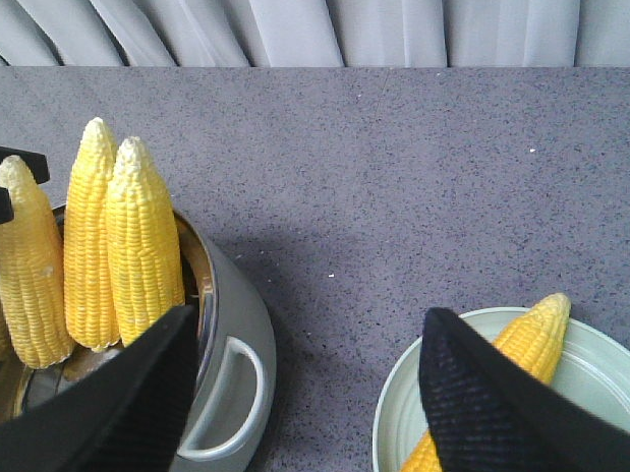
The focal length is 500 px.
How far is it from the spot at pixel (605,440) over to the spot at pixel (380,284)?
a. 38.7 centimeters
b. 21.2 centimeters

a

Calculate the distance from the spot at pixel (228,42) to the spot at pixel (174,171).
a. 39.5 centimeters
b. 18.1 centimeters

b

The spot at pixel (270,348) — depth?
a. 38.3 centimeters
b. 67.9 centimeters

a

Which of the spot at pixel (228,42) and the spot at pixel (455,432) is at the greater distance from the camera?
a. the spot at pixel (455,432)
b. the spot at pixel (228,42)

b

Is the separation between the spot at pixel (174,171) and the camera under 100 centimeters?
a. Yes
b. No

a

